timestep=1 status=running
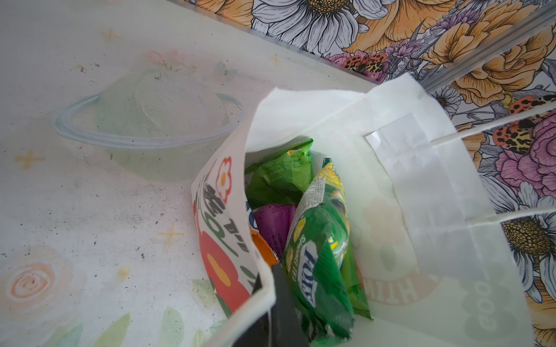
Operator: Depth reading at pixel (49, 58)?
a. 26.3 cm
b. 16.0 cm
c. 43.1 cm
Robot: a
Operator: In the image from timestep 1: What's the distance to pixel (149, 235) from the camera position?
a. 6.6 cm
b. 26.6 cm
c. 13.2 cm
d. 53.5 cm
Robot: b
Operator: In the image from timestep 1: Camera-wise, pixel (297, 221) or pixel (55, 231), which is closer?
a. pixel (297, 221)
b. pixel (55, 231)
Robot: a
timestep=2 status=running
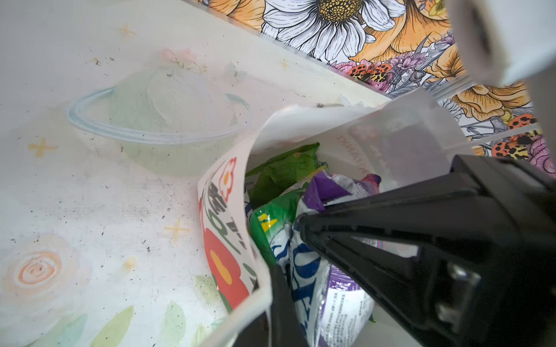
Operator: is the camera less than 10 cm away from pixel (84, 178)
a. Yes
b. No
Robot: b
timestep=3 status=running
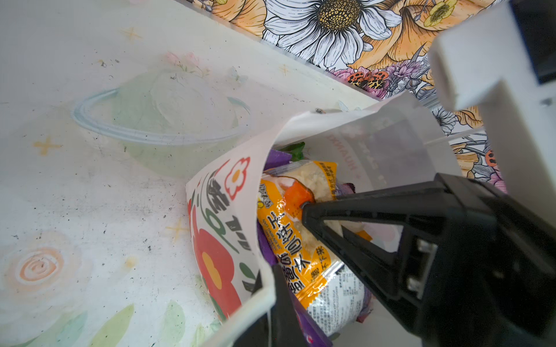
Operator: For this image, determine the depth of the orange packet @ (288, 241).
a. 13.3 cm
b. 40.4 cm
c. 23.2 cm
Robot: a
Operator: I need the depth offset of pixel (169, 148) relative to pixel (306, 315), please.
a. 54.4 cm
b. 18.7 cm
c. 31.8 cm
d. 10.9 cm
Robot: b
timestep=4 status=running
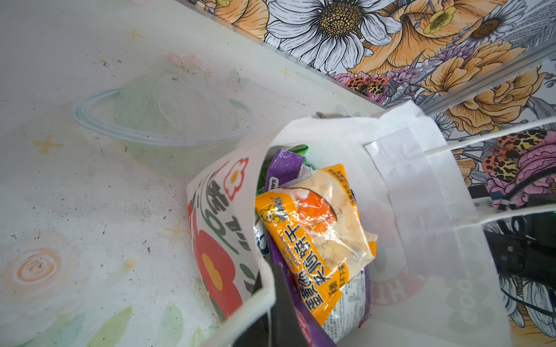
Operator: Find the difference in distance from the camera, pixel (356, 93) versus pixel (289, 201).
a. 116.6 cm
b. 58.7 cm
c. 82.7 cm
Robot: b
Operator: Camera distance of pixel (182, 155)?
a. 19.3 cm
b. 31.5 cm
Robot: b
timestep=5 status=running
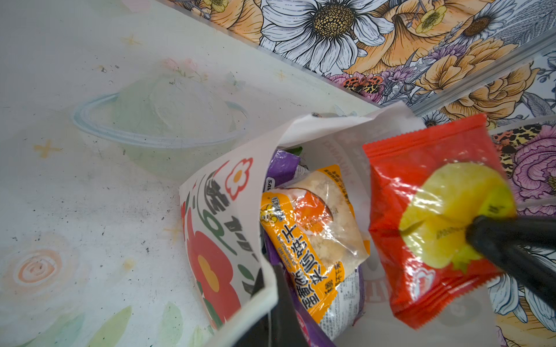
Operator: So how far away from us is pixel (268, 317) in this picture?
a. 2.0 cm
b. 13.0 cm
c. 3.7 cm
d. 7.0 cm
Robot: d
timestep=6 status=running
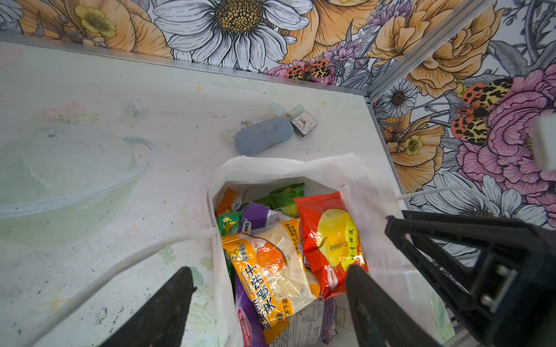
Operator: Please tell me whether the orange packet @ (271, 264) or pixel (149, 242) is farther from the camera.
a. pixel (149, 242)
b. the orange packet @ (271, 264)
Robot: a
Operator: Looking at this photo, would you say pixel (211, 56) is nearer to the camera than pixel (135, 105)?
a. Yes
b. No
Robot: b
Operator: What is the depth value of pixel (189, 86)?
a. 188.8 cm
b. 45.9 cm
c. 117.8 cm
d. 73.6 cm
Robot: b
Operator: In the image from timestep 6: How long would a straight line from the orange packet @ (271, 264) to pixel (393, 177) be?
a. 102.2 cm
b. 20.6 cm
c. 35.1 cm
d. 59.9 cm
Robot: d
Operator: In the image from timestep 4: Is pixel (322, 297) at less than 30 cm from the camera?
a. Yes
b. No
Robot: a
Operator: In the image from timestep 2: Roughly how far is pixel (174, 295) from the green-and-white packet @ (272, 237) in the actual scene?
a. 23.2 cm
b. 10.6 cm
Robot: a
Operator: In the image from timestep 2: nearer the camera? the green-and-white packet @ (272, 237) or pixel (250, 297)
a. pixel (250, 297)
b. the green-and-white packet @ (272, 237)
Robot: a
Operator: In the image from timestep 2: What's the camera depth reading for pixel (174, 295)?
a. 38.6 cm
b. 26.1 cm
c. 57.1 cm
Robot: b
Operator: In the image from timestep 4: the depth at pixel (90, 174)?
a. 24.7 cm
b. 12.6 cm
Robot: a
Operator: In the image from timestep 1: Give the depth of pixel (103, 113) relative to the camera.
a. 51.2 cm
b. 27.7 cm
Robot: b
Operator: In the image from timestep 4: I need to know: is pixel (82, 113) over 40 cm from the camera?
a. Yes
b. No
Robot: b
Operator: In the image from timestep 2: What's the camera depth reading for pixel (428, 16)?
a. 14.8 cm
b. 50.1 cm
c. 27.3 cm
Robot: b
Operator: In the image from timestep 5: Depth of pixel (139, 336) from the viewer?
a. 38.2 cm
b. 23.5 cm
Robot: b
